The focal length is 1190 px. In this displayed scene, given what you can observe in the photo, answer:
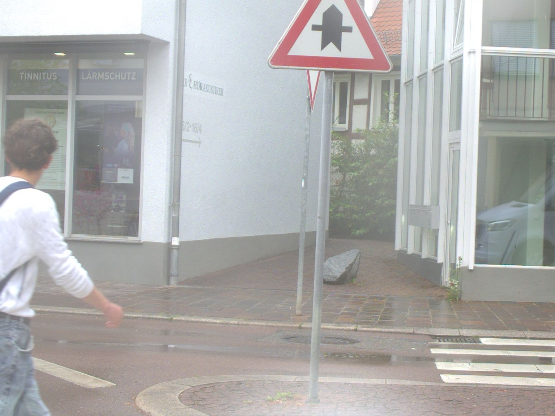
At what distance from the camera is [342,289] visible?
1700cm

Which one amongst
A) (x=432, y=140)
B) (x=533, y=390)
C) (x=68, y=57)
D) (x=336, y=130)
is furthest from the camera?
(x=336, y=130)

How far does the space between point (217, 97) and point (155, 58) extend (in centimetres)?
161

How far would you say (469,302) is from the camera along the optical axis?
16128mm

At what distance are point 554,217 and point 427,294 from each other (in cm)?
242

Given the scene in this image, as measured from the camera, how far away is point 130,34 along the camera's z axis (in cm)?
1576

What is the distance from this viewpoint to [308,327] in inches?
529

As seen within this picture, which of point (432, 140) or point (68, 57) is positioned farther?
point (432, 140)

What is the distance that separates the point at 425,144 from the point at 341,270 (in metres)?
3.38

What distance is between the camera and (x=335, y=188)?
24655 mm

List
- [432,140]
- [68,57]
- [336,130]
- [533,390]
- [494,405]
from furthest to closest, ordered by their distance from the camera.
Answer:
[336,130], [432,140], [68,57], [533,390], [494,405]

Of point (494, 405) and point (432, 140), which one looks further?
point (432, 140)

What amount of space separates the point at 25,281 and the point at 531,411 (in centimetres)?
465

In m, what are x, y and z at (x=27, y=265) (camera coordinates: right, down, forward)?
(-0.95, 0.22, 4.51)

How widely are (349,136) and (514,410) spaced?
18.7 m

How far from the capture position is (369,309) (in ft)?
48.9

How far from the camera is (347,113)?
29.7 metres

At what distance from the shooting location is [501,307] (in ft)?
52.1

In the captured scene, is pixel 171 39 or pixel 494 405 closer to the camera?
pixel 494 405

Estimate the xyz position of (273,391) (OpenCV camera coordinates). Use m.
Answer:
(-0.03, 1.32, 8.62)

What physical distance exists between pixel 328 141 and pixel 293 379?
48.0 feet

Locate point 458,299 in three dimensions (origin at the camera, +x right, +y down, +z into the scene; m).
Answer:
(2.45, 1.23, 16.15)

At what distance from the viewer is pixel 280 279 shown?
17938 mm
